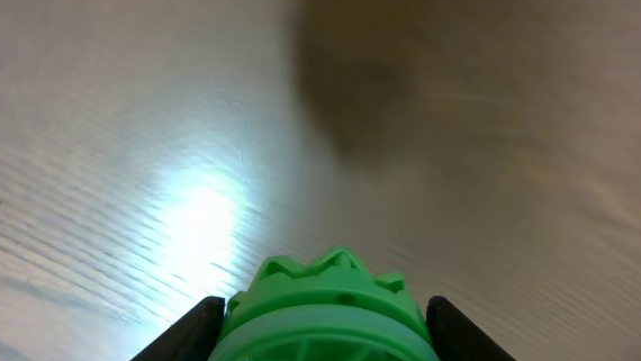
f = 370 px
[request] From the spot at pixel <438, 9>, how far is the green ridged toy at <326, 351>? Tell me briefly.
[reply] They're about 0.163m apart.
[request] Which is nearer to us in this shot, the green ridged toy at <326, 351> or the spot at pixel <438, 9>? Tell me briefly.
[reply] Going with the green ridged toy at <326, 351>.
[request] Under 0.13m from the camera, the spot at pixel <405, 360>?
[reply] yes
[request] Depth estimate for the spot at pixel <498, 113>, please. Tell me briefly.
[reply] Roughly 0.191m from the viewpoint.
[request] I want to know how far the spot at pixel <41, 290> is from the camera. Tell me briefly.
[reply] 0.198m from the camera.
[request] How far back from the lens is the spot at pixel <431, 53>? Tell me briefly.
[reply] Its depth is about 0.179m.
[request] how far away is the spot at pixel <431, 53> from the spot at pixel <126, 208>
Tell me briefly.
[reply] My estimate is 0.174m.
